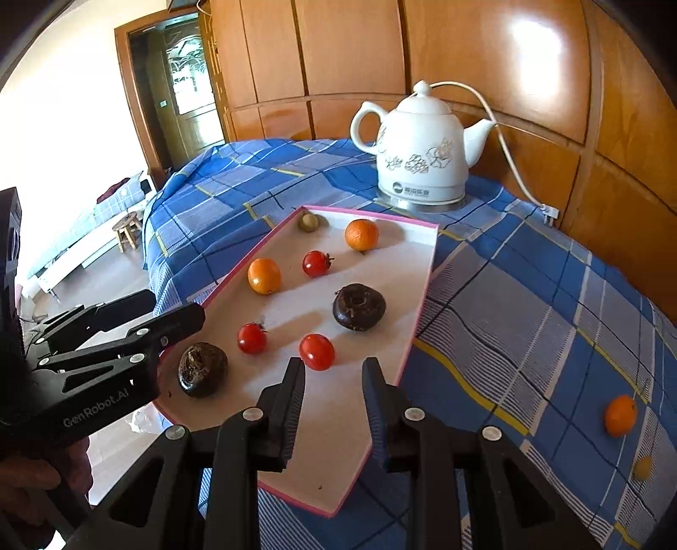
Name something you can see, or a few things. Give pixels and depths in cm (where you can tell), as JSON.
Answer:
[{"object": "tomato", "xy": [317, 351], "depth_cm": 19.1}, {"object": "blue cloth", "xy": [508, 317], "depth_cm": 21.8}, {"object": "loose orange", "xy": [620, 415]}]

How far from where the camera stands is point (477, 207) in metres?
0.361

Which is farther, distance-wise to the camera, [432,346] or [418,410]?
[432,346]

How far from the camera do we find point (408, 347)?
0.582 ft

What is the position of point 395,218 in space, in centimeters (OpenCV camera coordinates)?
(7.5, -9.4, 30.2)

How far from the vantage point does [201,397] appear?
0.184 metres

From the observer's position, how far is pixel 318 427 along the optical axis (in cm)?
17.0

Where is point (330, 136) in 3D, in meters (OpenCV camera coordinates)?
(-0.010, -0.493, 0.704)

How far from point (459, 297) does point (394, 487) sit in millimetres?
183

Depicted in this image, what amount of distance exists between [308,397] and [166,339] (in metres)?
0.114

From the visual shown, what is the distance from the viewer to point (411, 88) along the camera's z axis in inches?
16.23

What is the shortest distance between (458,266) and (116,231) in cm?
218.7

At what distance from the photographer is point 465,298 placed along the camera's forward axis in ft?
0.775

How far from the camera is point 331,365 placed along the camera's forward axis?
0.195m

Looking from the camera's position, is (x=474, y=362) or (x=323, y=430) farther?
(x=474, y=362)

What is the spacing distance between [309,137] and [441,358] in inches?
33.22

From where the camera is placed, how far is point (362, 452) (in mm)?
154

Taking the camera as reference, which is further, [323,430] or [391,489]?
[323,430]
